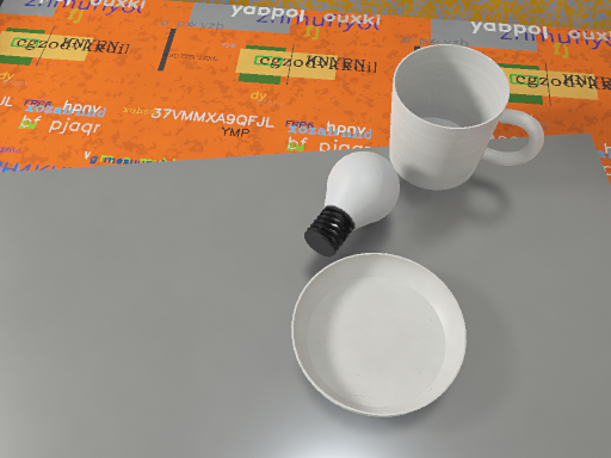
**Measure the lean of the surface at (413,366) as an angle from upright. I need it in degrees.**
90°

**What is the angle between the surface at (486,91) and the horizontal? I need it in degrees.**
86°

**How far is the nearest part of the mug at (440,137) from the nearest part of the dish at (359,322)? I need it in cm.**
7 centimetres

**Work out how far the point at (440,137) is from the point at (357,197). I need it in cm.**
7 centimetres

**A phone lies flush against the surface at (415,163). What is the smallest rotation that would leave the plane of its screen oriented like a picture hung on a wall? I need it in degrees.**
4°

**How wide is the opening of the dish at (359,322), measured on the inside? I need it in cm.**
11 centimetres

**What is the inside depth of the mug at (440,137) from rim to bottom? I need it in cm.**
7 centimetres

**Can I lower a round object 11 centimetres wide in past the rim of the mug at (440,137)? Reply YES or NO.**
NO

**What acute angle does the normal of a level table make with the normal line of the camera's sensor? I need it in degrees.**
32°

